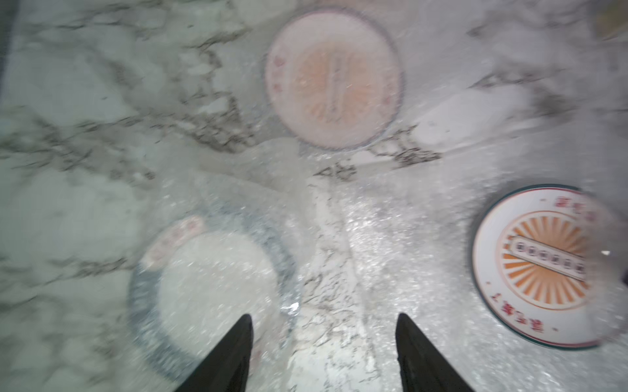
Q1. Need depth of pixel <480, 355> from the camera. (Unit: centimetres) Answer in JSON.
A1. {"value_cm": 26.8}

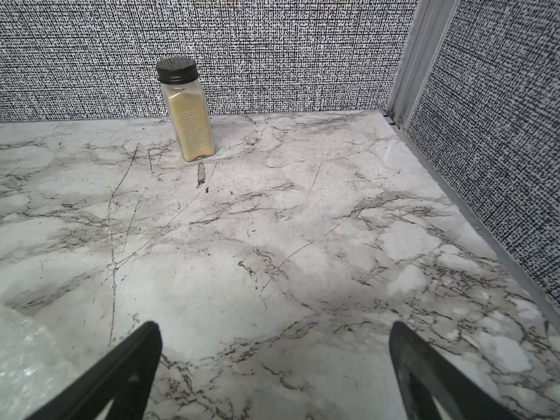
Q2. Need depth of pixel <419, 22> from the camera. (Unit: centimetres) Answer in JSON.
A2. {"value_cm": 37.0}

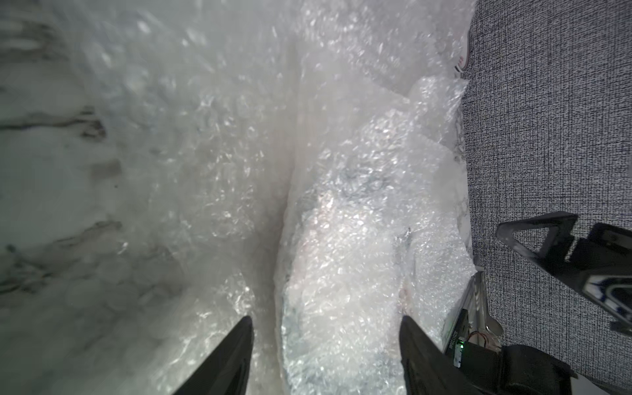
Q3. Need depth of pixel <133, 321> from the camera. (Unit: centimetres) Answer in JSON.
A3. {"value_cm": 9.1}

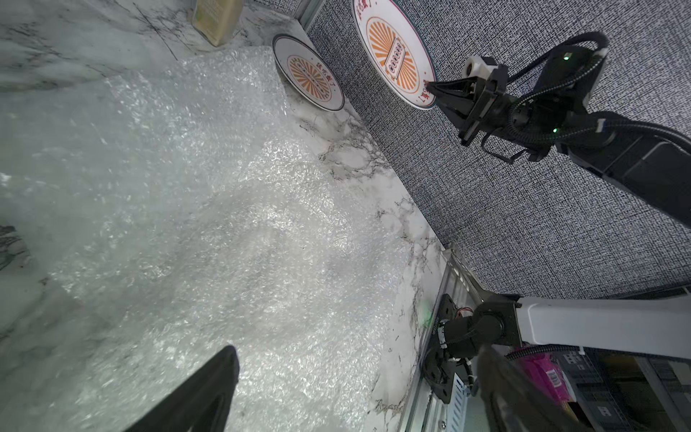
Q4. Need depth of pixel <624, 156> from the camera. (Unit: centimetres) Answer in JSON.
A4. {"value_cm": 27.8}

